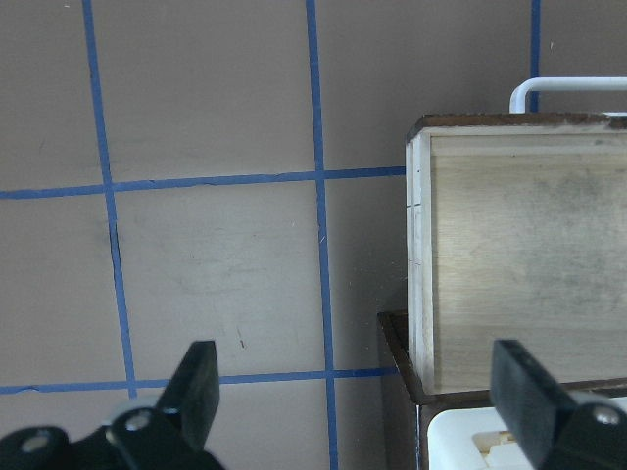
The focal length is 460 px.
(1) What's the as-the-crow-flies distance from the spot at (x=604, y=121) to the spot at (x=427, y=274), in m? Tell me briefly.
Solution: The spot at (x=604, y=121) and the spot at (x=427, y=274) are 0.174 m apart.
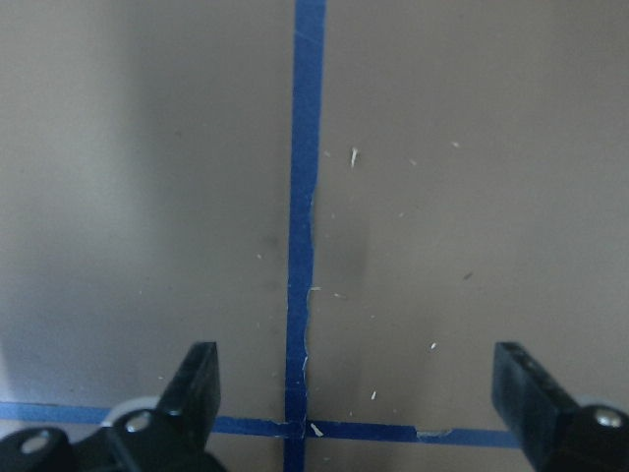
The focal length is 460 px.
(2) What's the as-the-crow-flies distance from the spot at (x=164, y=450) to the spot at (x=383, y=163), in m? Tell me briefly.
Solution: The spot at (x=164, y=450) and the spot at (x=383, y=163) are 0.117 m apart.
